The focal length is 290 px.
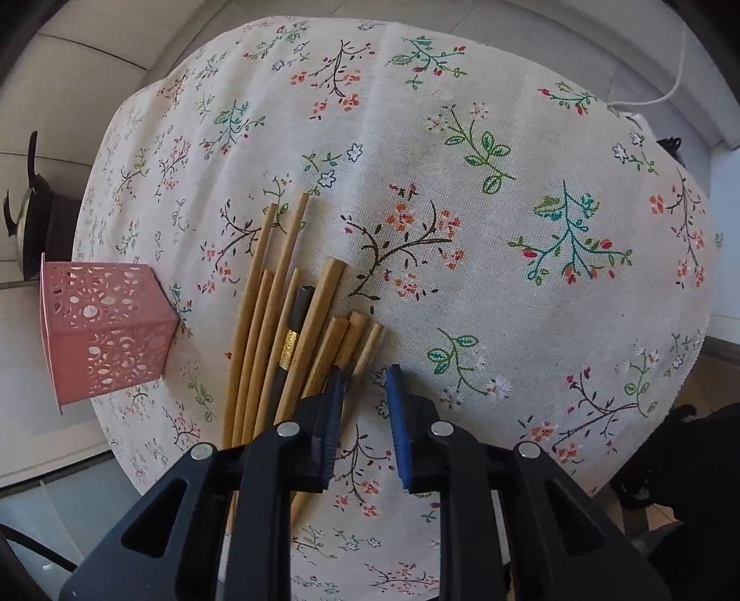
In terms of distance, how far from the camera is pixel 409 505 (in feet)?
0.399

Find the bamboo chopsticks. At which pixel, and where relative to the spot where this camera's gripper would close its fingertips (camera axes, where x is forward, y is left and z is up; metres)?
(273, 323), offset (0.007, 0.047, 0.028)

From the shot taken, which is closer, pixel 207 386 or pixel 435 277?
pixel 435 277

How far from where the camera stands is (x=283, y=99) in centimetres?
13.0

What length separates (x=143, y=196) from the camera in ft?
0.606

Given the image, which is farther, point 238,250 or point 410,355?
point 238,250

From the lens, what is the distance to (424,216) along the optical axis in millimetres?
112

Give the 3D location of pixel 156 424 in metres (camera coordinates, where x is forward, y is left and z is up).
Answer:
(0.199, 0.199, -0.112)

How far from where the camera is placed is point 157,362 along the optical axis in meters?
0.170

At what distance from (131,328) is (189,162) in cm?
12.3

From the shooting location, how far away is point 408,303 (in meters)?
0.118

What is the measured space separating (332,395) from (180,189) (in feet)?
0.596

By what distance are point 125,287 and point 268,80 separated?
0.557 feet

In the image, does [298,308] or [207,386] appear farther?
[207,386]

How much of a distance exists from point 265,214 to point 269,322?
56 millimetres

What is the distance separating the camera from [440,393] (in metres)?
0.115

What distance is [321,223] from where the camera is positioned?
127 mm

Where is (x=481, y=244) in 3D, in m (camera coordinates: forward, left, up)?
(0.106, -0.046, 0.025)
